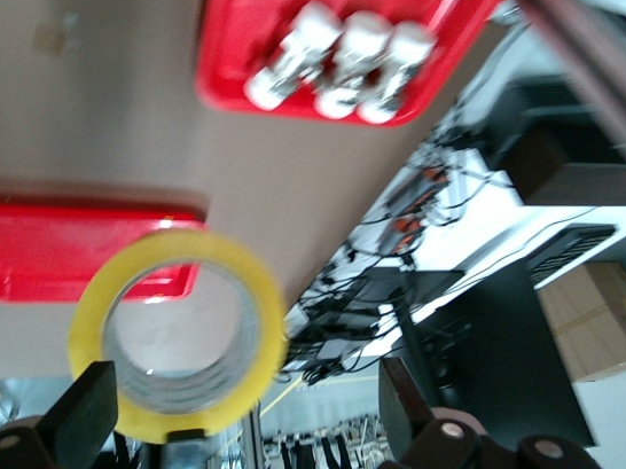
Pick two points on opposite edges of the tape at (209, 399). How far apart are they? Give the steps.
True span: about 13.6 cm
Edge pixels: (116, 256), (244, 414)
Span in pixels = sqrt((244 - 116)^2 + (414 - 256)^2) = 203 px
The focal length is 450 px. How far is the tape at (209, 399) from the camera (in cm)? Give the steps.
Distance from the camera = focal length * true span / span in pixels = 450 * 13.6 / 203 = 30.1 cm
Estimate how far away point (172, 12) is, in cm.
41.0
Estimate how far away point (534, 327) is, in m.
0.817
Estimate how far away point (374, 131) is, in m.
0.586
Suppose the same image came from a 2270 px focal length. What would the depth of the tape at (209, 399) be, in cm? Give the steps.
Distance from the camera = focal length * true span / span in pixels = 2270 * 13.6 / 203 = 152.1 cm
